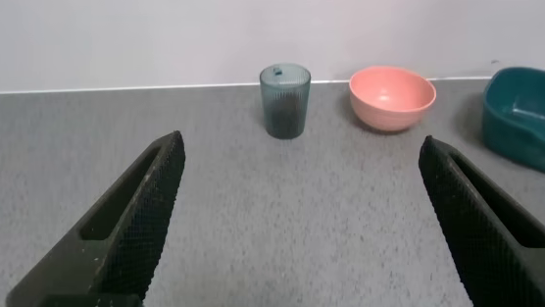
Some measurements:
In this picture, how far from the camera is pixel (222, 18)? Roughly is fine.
I'd estimate 62cm.
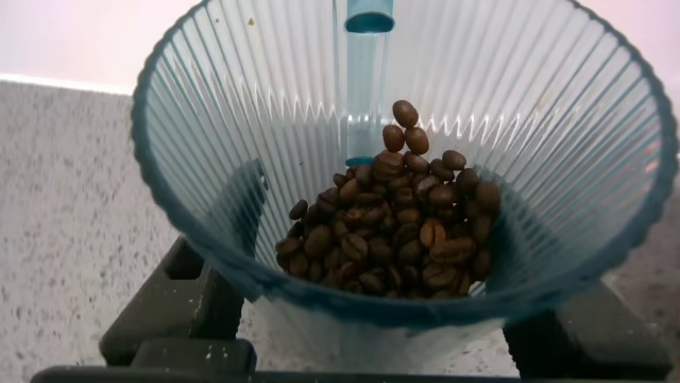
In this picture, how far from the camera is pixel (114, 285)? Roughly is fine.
I'd estimate 20cm.
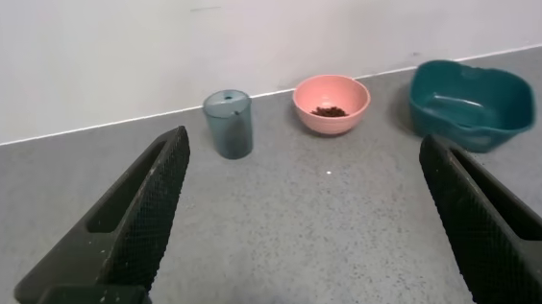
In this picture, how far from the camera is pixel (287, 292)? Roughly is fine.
I'd estimate 42cm.
